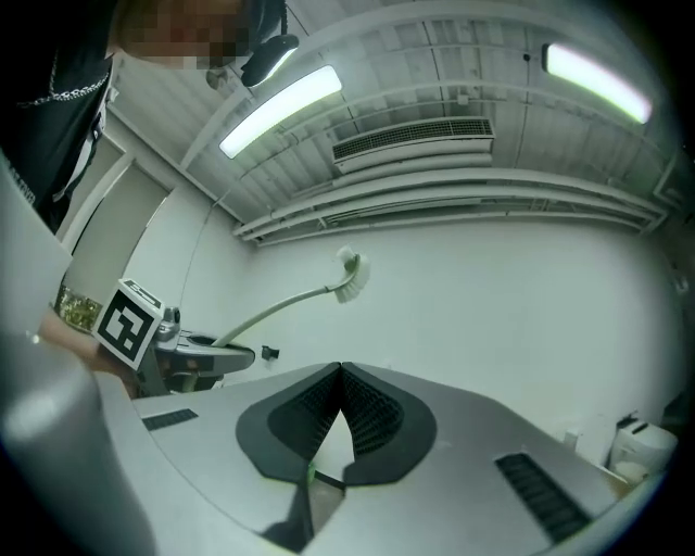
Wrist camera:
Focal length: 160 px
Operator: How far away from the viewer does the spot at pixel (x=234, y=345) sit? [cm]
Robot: 20.1
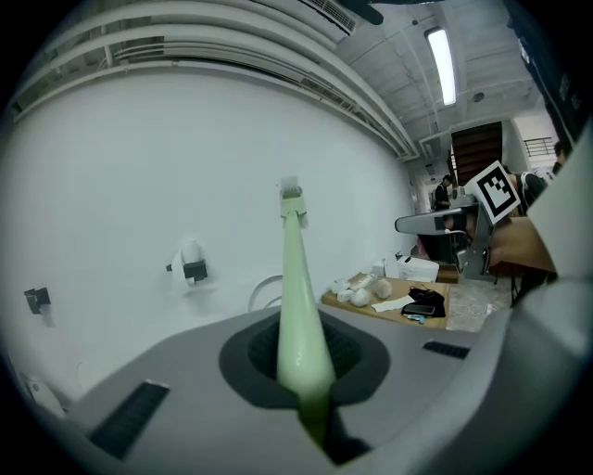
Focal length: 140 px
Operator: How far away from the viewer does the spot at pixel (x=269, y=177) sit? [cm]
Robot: 84.2
